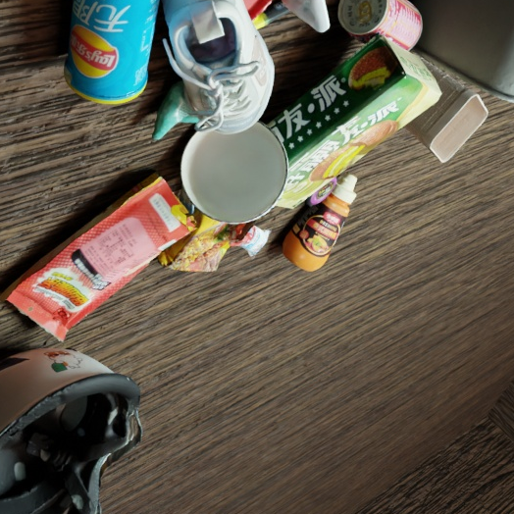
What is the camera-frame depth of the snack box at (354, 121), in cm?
103.9
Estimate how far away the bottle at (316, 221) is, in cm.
126.9
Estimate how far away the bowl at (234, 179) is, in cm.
98.4
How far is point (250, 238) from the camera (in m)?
1.088
